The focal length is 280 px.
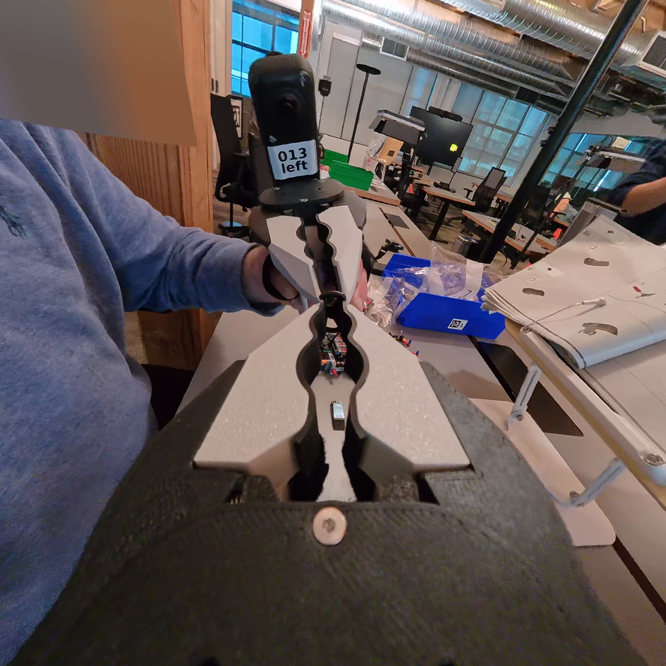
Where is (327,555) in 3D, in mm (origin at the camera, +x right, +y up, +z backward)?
(-1, -36, -46)

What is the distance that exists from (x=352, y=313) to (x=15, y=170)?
29.4 centimetres

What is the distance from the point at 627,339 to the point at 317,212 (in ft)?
1.210

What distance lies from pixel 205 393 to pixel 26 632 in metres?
0.309

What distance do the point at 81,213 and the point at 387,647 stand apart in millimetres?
379

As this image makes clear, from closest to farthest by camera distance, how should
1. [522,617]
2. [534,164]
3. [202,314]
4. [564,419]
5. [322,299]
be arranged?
[522,617], [322,299], [564,419], [202,314], [534,164]

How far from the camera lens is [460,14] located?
476.4 centimetres

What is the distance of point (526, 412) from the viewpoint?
1.724 feet

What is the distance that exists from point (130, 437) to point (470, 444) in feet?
1.182

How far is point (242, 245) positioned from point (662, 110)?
8.472 metres

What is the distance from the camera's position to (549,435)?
0.498 m

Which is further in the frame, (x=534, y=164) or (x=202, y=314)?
(x=534, y=164)

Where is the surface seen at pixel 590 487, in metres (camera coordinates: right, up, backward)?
(0.318, -0.191, -0.345)

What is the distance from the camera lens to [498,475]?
2.43 inches

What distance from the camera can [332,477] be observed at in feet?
1.152

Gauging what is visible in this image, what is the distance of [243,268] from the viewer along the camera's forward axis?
0.357 meters

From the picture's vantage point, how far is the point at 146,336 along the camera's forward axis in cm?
85.8

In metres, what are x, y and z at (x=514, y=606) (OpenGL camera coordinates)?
(0.027, -0.040, -0.041)

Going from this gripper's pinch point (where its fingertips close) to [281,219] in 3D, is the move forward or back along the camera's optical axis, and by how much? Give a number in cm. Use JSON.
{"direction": "forward", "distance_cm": 5.9}

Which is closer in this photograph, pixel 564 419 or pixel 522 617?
pixel 522 617

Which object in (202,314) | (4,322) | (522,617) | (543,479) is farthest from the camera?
(202,314)

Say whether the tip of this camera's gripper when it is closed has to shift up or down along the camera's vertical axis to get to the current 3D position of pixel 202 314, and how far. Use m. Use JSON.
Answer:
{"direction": "up", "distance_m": 0.042}

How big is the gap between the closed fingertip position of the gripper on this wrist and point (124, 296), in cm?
41.6

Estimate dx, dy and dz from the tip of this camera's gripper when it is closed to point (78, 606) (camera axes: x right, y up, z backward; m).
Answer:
(-0.040, -0.057, 0.109)

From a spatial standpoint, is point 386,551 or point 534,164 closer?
point 386,551

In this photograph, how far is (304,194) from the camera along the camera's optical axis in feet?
0.759

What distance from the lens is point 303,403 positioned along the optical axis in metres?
0.078
